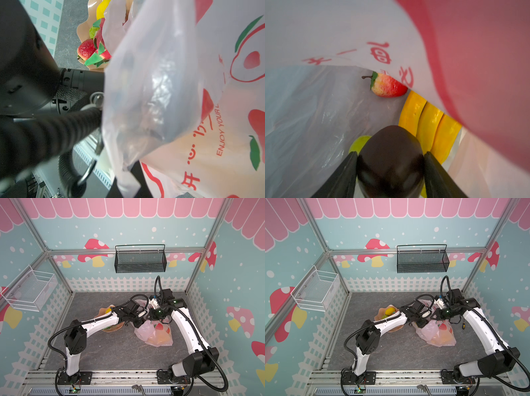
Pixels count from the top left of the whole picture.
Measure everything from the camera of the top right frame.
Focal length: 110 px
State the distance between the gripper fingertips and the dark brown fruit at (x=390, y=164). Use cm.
1.8 centimeters
